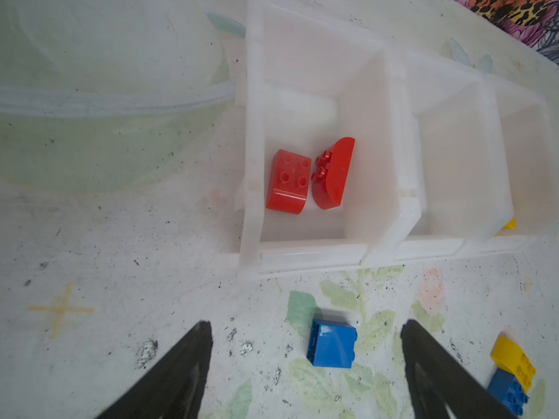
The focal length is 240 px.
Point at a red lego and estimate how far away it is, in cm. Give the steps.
Position in the image: (292, 166)
Opposite edges: (284, 211), (293, 153)
Size in the image = sqrt((293 - 284)^2 + (211 - 153)^2) = 59 px
Real size ≈ 4.8 cm
Depth = focal length * real size / size in the image = 240 * 4.8 / 59 = 19.5 cm
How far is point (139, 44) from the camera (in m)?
0.191
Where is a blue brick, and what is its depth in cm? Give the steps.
Position in the image: (333, 336)
Opposite edges: (309, 341), (353, 347)
Size in the image = sqrt((353 - 309)^2 + (347 - 341)^2) = 44 px
Real size ≈ 4.0 cm
Depth = focal length * real size / size in the image = 240 * 4.0 / 44 = 21.8 cm
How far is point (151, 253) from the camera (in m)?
0.173
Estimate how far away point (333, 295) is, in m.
0.225
